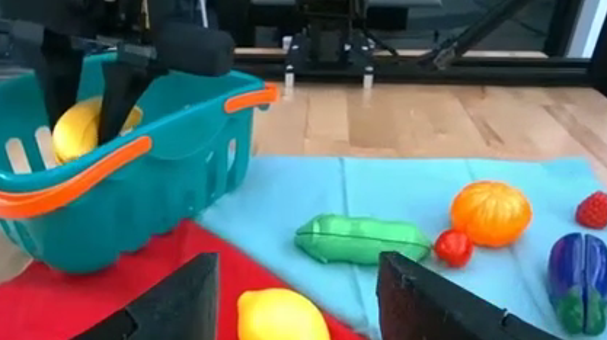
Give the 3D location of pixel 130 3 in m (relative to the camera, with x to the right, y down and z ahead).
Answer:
(-0.111, -0.107, 0.297)

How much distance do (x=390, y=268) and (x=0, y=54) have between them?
13.972 ft

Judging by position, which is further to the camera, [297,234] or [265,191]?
[265,191]

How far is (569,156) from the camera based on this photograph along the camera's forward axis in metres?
0.483

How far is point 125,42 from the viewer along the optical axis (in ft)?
1.002

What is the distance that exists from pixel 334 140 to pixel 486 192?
18.9 centimetres

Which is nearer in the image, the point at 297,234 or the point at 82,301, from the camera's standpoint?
the point at 82,301

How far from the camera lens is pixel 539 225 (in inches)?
14.50

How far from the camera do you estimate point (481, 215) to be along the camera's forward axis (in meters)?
0.339

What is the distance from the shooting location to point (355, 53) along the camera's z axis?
0.685 meters

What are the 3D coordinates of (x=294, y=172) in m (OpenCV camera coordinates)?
(-0.009, 0.002, 0.431)

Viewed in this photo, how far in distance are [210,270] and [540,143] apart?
494 millimetres

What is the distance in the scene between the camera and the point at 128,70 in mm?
312

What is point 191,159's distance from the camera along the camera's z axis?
32.1 cm

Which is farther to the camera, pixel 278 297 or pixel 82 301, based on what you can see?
pixel 82 301

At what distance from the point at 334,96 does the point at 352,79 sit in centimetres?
6.2

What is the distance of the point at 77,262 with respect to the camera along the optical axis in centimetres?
28.4

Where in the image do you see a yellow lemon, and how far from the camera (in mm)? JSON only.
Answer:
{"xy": [287, 337], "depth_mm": 226}
